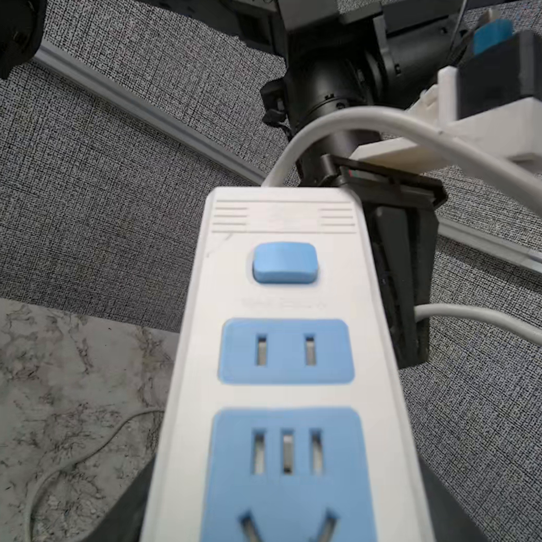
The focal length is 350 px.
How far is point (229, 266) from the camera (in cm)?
11.2
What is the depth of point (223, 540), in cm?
7.0
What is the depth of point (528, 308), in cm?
58.2
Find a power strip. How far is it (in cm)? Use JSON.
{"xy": [288, 496], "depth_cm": 7.5}
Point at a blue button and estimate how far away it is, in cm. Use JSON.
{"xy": [285, 262], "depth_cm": 10.8}
